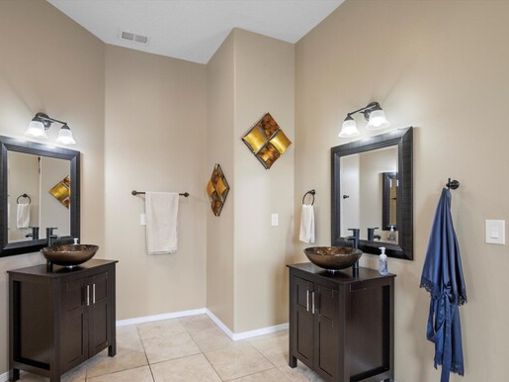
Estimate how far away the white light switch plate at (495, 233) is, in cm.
159.9
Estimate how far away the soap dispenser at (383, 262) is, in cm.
212.5
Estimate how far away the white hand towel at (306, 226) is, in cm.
289.1
